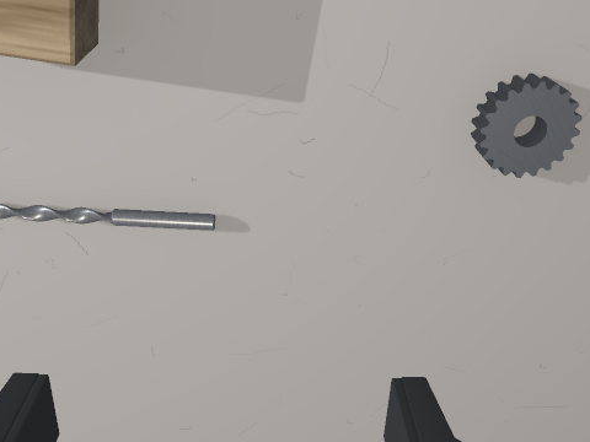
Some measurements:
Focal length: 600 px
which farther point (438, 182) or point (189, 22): point (438, 182)
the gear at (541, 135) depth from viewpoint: 20.1 centimetres
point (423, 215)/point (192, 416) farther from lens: point (192, 416)
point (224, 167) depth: 20.8 centimetres
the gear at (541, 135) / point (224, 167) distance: 10.7 centimetres
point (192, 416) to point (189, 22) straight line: 16.9 centimetres
